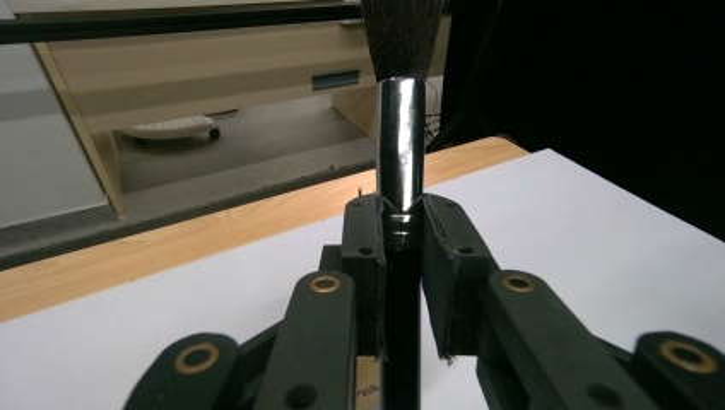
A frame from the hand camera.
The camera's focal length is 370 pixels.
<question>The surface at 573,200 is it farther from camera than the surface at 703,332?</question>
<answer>yes</answer>
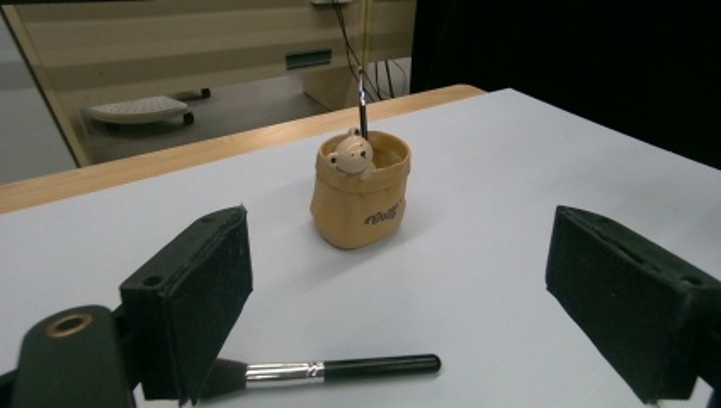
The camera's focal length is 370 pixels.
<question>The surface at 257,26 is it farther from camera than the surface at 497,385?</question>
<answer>yes</answer>
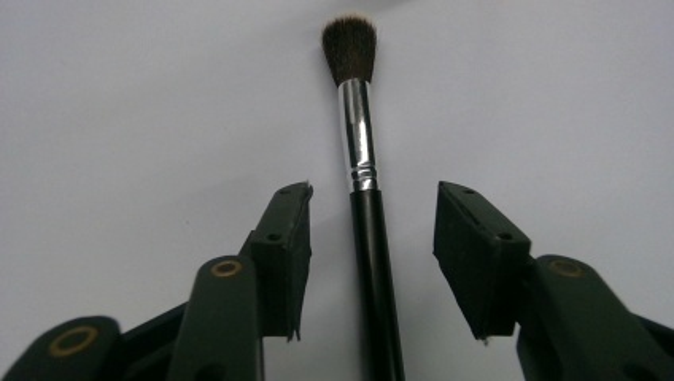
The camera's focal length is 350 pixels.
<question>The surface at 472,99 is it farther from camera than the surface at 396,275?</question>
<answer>yes</answer>
